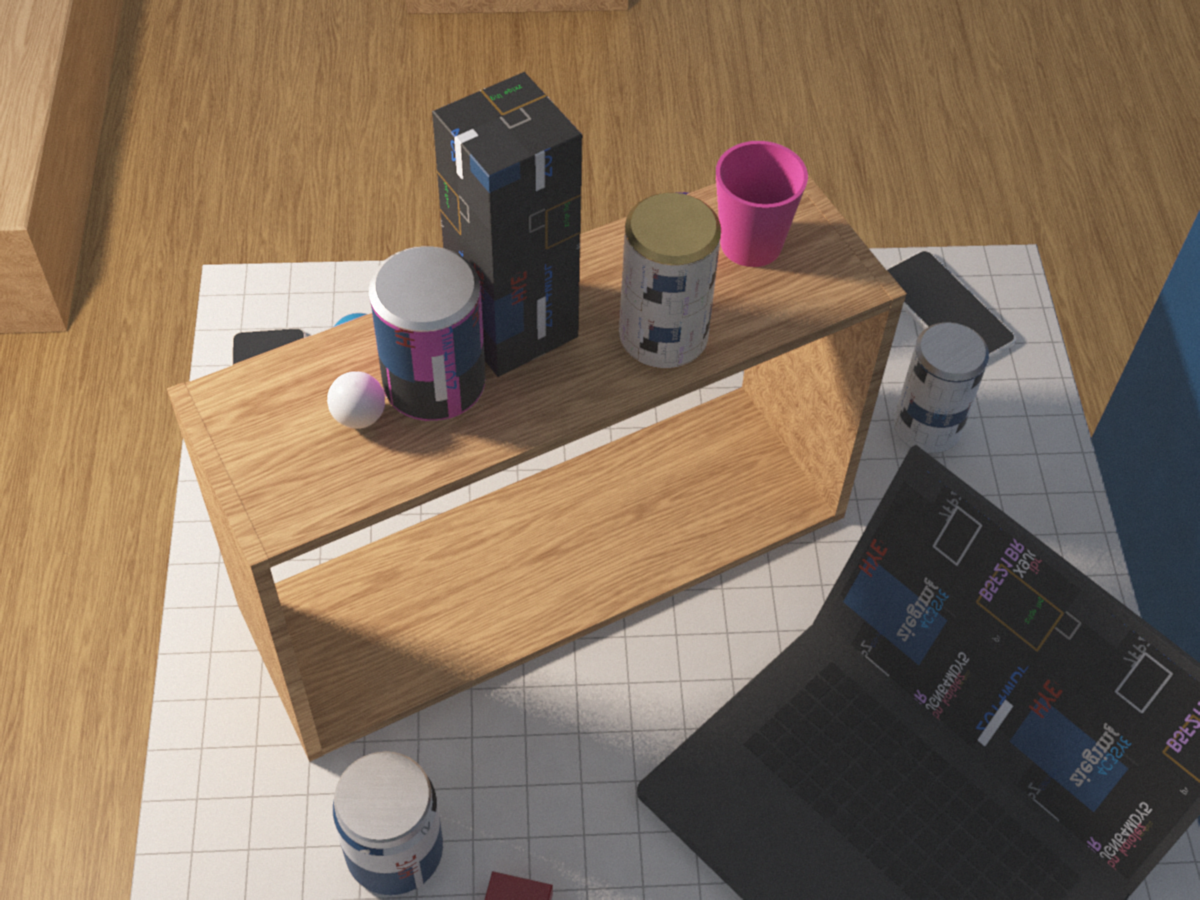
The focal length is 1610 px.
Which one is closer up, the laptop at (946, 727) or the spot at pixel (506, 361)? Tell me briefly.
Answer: I'd say the spot at pixel (506, 361).
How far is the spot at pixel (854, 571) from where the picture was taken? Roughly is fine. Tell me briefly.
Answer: Around 1.4 meters.
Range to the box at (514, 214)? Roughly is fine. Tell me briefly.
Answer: 1.0 meters from the camera.
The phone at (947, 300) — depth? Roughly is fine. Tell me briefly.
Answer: 1.6 meters from the camera.
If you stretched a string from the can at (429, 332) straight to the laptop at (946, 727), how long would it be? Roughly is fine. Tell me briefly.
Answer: They're about 0.6 meters apart.
